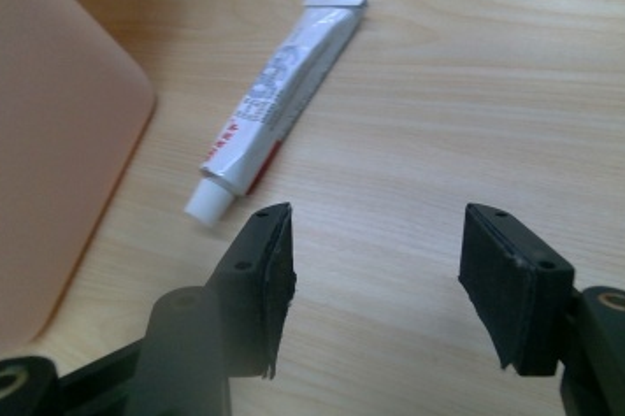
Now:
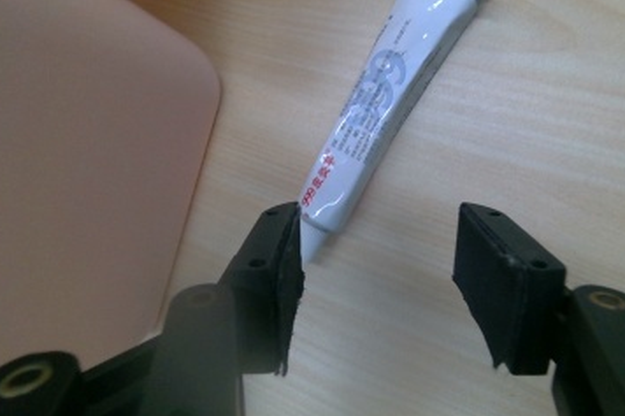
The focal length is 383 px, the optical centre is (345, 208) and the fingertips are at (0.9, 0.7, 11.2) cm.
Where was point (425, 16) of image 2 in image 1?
[316, 24]
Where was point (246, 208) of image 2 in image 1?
[163, 196]
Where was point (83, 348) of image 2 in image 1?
out of view
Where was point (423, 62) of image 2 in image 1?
[313, 50]
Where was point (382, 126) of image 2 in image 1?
[277, 93]
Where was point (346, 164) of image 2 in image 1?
[247, 126]
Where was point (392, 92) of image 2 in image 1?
[287, 70]
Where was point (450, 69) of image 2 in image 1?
[343, 65]
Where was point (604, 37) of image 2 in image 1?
[457, 31]
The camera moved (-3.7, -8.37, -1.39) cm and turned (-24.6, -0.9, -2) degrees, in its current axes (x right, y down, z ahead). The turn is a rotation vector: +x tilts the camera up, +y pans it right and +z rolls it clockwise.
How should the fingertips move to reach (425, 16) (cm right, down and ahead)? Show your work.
Match in image 1: (316, 24)
Lens distortion: small
With the camera's turn undone = (316, 24) rotated by (24.6, 0.9, 2) degrees = (324, -254)
Shift in y = -254 - 16 = -270 px
Pixels from centre = -254 - 208 = -462 px
Depth = (focal length * move down - pixels from centre * move ahead) / shift = (383 * (-8.37) - (-462) * (-1.39)) / (-270) = (-3205.71 - 642.18) / (-270) = -3847.89 / (-270) = 14.3 cm
Right of the camera = (x - centre x) * depth / focal length = (425 - 345) * 14.3 / 383 = 3.0 cm
Down from the camera = (y - centre y) * depth / focal length = (16 - 208) * 14.3 / 383 = -7.2 cm
From the fingertips = (right, down, depth) - fingertips = (3.0, -7.2, 14.3) - (0.9, 0.7, 11.2) = (2.1, -7.9, 3.1) cm
Is that point where the fingertips would close? no
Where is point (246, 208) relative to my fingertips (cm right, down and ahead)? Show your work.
Match in image 1: (163, 196)
Lens distortion: small
With the camera's turn undone = (163, 196) rotated by (24.6, 0.9, 2) degrees = (153, 11)
Shift in y = 11 - 208 = -197 px
Pixels from centre = 11 - 208 = -197 px
Depth = (focal length * move down - pixels from centre * move ahead) / shift = (383 * (-8.37) - (-197) * (-1.39)) / (-197) = (-3205.71 - 273.83) / (-197) = -3479.54 / (-197) = 17.7 cm
Right of the camera = (x - centre x) * depth / focal length = (246 - 345) * 17.7 / 383 = -4.6 cm
Down from the camera = (y - centre y) * depth / focal length = (208 - 208) * 17.7 / 383 = 0.0 cm
From the fingertips = (right, down, depth) - fingertips = (-4.6, 0.0, 17.7) - (0.9, 0.7, 11.2) = (-5.5, -0.7, 6.5) cm
Is that point where the fingertips would close? no
